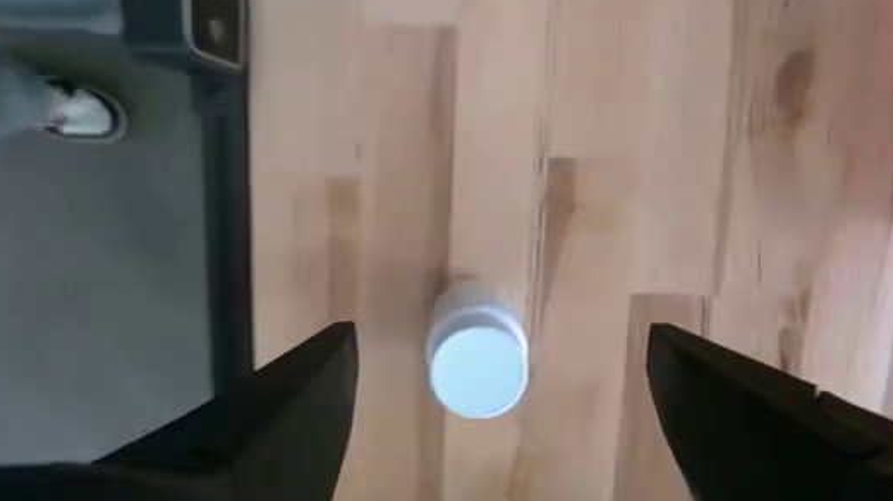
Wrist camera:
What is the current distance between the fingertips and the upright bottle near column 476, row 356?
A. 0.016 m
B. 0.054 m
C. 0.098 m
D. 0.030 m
C.
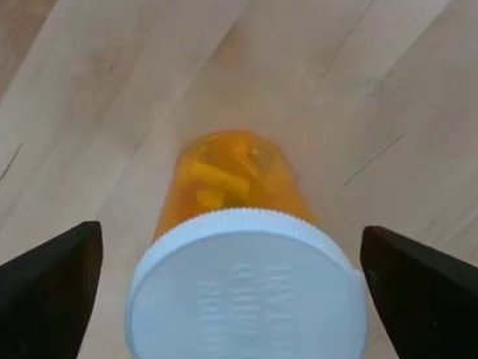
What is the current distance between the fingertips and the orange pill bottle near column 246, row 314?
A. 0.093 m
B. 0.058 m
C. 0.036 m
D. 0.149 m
C.
